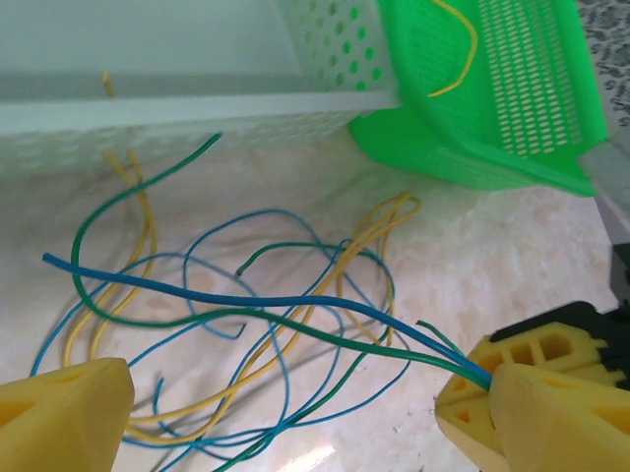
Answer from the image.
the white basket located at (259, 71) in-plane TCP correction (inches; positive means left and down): [1.5, -2.3]
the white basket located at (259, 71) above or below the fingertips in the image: above
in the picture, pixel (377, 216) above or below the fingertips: above
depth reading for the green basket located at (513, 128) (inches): 16.1
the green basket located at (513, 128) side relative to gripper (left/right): right
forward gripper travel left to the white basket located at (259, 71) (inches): 9.5
